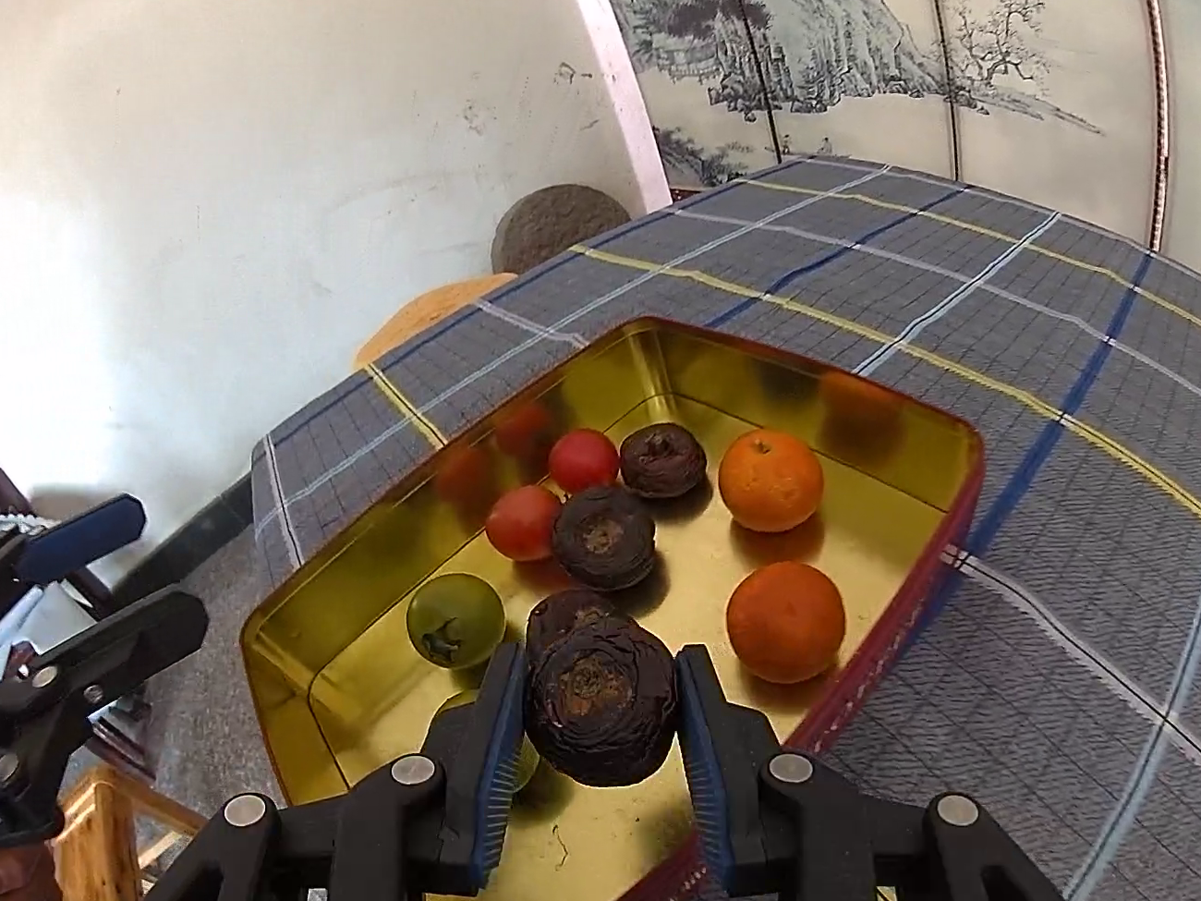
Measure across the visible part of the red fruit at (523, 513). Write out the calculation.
Real size: about 3.1 cm
Edge pixels: (514, 559), (529, 485)
Size in pixels = sqrt((529 - 514)^2 + (559 - 485)^2) = 76 px
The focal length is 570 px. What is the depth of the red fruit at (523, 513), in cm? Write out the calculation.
Distance from the camera = focal length * real size / size in pixels = 570 * 3.1 / 76 = 23.2 cm
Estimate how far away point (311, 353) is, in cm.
144.5
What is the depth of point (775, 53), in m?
0.928
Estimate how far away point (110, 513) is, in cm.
15.3
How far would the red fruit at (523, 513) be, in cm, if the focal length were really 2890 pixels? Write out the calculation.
Distance from the camera = focal length * real size / size in pixels = 2890 * 3.1 / 76 = 117.9 cm
